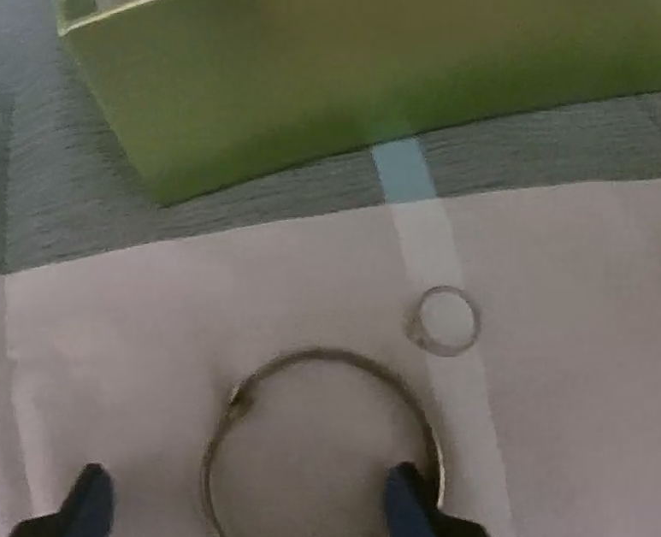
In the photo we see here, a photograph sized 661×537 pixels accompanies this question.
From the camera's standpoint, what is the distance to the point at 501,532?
117mm

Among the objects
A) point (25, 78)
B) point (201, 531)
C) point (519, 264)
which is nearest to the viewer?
point (201, 531)

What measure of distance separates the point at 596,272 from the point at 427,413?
6.9cm

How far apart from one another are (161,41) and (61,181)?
8.0cm

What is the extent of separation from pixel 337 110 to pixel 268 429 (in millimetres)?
83

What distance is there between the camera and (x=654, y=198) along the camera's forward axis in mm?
156

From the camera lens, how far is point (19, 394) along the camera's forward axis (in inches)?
4.90

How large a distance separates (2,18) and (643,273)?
0.267 m

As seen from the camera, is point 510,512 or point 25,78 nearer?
point 510,512

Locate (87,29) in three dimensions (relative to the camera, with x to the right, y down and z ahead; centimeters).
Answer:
(-4.2, -4.5, 8.2)

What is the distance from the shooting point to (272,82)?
11.6 centimetres

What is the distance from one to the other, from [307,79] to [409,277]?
58mm

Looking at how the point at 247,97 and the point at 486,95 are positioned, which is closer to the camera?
the point at 247,97

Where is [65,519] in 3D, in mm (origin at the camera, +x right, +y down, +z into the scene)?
(-49, 47, 81)

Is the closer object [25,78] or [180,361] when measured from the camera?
[180,361]

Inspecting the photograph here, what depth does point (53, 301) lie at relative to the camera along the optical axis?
0.443 ft

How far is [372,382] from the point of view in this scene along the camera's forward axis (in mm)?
131

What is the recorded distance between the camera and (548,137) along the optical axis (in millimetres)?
162

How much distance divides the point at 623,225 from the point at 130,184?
0.155 meters

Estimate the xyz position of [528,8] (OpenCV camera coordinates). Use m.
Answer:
(0.051, -0.066, 0.115)

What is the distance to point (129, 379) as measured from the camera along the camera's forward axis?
0.128 meters

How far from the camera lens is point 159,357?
0.131 m

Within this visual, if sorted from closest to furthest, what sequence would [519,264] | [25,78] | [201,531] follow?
[201,531], [519,264], [25,78]
